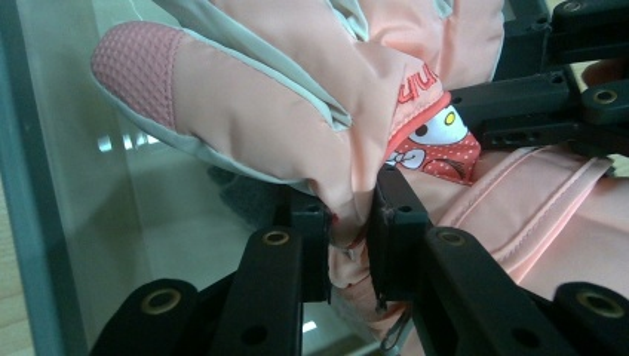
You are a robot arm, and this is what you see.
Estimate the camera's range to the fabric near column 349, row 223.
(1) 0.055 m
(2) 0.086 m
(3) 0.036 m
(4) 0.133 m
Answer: (2)
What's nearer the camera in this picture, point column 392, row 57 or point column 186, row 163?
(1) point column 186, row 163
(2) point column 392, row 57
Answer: (2)
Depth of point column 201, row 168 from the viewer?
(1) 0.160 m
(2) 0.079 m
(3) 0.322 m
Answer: (1)
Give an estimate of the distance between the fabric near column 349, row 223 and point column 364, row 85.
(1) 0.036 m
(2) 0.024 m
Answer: (1)
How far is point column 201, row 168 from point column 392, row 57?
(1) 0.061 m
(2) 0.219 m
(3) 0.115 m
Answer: (3)
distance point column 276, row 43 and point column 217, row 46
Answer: 0.013 m
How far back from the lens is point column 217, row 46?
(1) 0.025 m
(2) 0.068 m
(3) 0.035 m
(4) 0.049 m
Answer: (2)
